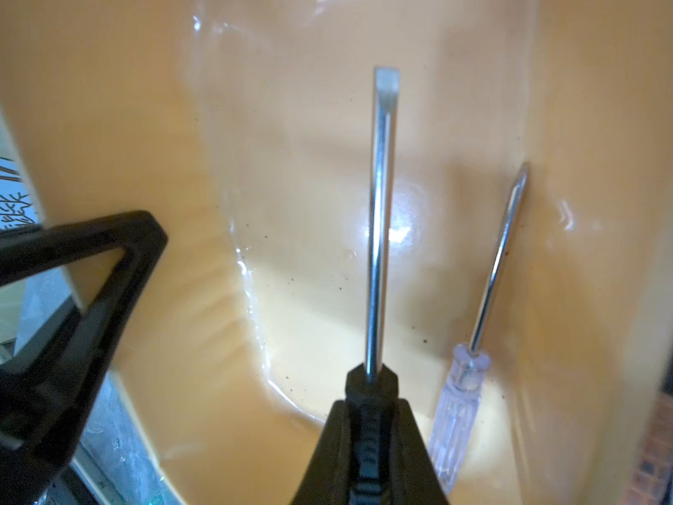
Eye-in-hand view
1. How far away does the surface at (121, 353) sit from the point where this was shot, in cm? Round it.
Maybe 13 centimeters.
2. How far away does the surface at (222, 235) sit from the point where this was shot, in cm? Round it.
Maybe 15 centimeters.
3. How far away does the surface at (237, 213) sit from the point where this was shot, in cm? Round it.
Maybe 15 centimeters.
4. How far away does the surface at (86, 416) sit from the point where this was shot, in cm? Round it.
Maybe 11 centimeters.
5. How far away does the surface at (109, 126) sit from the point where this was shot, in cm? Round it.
Maybe 12 centimeters.
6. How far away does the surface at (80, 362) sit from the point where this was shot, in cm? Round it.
Maybe 11 centimeters.
